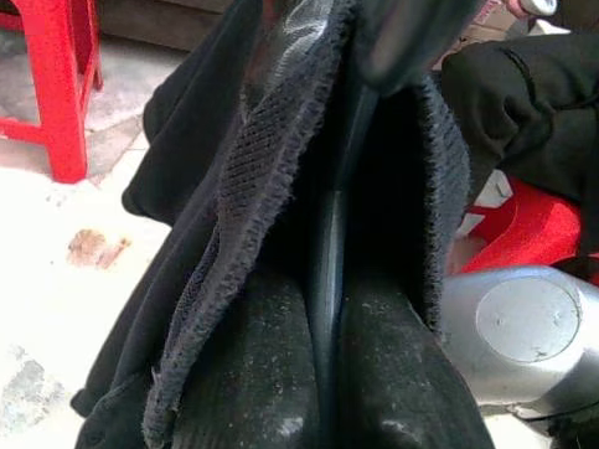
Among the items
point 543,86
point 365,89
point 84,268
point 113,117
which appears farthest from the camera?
point 113,117

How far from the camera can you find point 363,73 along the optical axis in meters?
0.064

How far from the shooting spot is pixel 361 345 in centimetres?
6.1

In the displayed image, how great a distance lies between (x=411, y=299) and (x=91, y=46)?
3.650ft

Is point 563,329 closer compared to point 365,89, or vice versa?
point 365,89

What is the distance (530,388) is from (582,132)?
0.622 meters

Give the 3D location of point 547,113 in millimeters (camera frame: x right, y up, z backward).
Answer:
(362, 163, -759)

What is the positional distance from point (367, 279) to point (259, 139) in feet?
0.080

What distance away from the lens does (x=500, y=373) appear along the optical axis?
281 millimetres

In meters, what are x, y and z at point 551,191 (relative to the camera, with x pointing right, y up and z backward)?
(0.407, 0.053, -0.838)

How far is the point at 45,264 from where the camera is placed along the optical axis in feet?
2.881

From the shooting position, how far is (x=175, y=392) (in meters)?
0.063

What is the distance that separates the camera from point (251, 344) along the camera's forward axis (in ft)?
0.194

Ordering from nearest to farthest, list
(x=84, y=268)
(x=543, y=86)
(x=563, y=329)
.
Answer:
1. (x=563, y=329)
2. (x=543, y=86)
3. (x=84, y=268)

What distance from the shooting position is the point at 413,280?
72mm

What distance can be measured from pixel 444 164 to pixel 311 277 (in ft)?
0.076

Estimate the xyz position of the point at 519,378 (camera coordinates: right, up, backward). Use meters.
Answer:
(0.119, -0.085, -0.280)

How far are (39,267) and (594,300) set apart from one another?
861 mm

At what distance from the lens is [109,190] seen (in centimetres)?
102.9

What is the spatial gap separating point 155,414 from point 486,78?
0.757 m

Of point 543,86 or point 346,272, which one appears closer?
point 346,272

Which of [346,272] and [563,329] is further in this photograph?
[563,329]

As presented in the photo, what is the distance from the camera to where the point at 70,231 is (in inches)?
36.82
